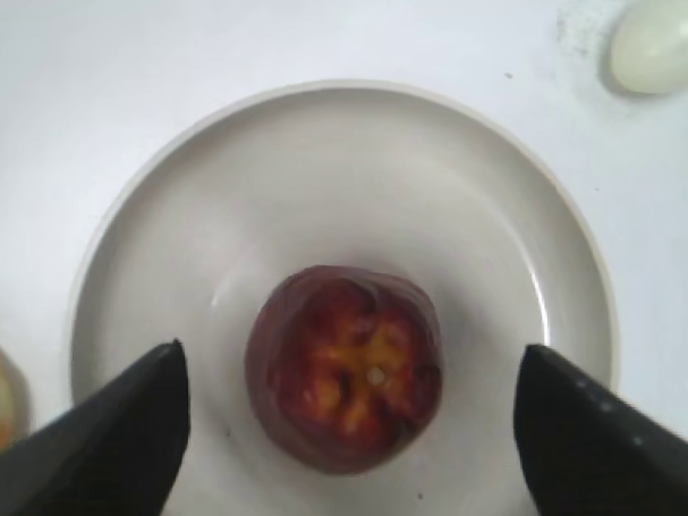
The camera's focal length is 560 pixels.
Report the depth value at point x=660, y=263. 29.4 cm.
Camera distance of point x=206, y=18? 26.3 cm.
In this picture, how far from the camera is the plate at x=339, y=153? 25.8 cm.
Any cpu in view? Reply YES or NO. NO.
